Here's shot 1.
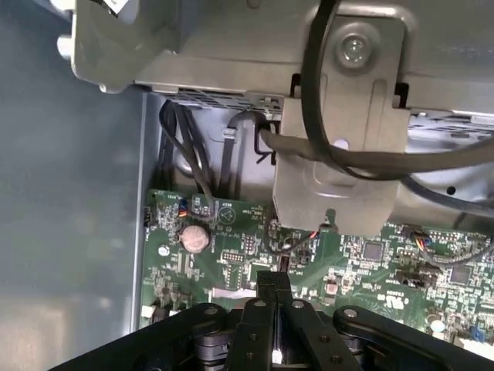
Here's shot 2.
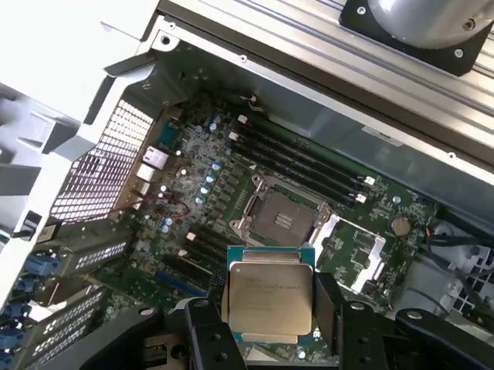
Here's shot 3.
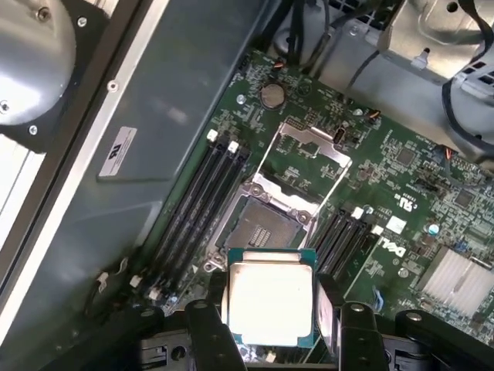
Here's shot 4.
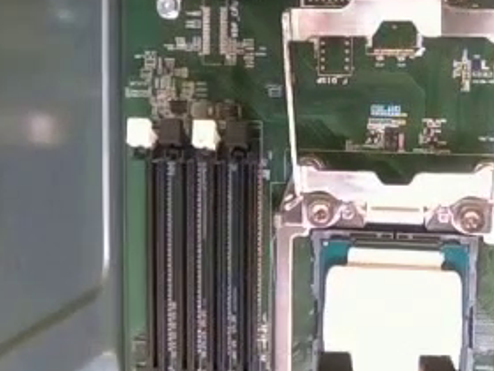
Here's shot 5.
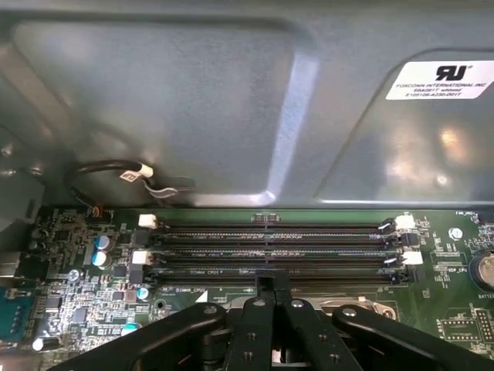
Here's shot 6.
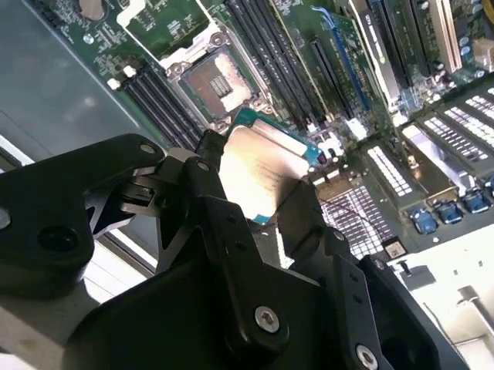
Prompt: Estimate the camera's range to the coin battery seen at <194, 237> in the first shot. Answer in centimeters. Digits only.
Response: 21.4

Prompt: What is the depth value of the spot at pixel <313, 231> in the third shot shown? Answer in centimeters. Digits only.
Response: 26.4

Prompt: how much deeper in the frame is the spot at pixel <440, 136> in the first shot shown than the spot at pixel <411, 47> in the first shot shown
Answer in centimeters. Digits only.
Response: 8.9

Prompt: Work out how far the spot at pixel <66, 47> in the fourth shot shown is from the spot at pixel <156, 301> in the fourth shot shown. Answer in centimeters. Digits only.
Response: 8.7

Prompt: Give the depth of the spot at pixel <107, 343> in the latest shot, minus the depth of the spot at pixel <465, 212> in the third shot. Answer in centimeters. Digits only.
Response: -19.8

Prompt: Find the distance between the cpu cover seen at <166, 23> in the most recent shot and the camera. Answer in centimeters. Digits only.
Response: 26.6

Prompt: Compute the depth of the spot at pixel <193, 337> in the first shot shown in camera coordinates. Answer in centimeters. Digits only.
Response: 10.3

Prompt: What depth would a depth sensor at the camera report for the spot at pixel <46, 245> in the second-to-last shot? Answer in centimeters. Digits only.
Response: 17.8

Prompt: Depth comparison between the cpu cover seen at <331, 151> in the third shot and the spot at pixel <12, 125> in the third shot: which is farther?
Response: spot at pixel <12, 125> in the third shot

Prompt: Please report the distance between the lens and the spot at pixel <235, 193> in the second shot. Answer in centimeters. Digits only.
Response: 33.4

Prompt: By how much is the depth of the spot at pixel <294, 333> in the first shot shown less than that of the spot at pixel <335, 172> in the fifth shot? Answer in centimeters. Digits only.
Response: 4.9

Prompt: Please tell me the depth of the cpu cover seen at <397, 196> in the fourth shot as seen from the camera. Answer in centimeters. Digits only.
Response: 20.7

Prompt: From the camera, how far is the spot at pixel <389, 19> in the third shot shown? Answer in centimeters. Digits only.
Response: 18.4

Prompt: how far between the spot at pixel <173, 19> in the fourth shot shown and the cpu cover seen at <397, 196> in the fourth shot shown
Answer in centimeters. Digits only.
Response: 9.1

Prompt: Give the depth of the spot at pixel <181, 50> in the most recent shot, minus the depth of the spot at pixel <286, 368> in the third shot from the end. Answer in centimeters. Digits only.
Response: 4.1

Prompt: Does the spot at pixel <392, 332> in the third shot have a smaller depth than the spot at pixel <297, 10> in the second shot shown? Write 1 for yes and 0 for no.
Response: 1

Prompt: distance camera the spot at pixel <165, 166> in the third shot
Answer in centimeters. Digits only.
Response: 23.7

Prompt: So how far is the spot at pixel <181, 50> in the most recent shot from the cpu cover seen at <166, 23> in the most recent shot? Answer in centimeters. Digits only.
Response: 2.7

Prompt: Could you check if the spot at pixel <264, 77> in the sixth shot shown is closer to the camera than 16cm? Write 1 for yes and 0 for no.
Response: 0

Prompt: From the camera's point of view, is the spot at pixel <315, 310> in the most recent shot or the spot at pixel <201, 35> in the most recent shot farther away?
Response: spot at pixel <201, 35> in the most recent shot

